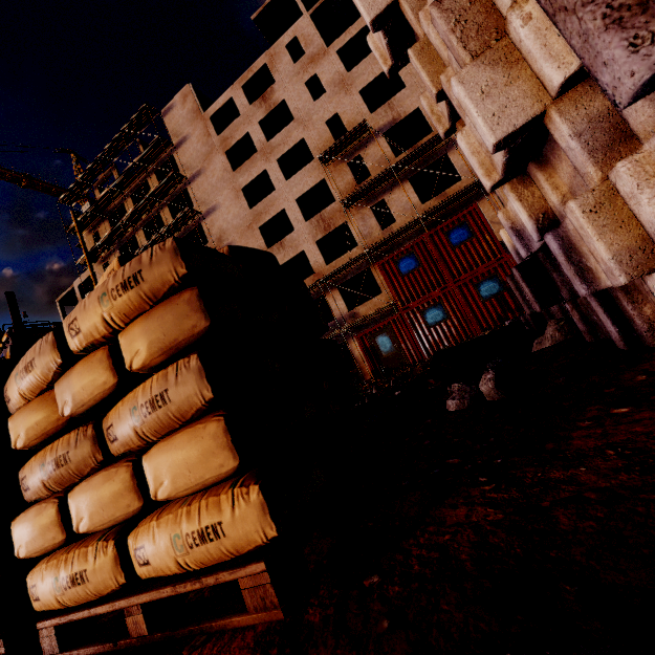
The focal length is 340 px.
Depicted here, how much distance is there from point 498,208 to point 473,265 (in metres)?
9.45

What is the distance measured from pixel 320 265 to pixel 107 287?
83.0ft

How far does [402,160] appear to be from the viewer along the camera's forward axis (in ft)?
72.4

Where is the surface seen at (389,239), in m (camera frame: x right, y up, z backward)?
(4.20, 6.00, -22.79)

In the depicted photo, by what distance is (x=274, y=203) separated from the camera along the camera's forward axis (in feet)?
90.9

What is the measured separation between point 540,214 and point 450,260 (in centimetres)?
1361

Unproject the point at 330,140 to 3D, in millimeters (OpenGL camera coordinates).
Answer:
(242, 14320, -25669)

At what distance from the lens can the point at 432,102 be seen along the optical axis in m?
2.57

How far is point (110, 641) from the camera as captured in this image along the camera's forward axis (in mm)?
1119

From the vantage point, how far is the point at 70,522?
1.20 metres

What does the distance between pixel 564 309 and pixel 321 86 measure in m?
32.8

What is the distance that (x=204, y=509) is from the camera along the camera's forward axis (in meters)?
0.97

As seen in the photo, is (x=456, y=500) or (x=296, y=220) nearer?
(x=456, y=500)

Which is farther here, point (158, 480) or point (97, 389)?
point (97, 389)

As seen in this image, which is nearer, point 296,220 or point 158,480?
point 158,480

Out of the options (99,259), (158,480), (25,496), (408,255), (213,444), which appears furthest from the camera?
(99,259)

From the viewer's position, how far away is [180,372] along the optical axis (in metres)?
0.99

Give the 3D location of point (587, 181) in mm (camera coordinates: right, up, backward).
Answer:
(1052, 591, -1358)

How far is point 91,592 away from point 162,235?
34871mm

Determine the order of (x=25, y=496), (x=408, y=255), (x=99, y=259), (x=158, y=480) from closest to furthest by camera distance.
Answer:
(x=158, y=480)
(x=25, y=496)
(x=408, y=255)
(x=99, y=259)

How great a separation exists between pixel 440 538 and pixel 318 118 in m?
30.3

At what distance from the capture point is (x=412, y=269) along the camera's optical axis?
15.3 metres

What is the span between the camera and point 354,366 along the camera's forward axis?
109 feet
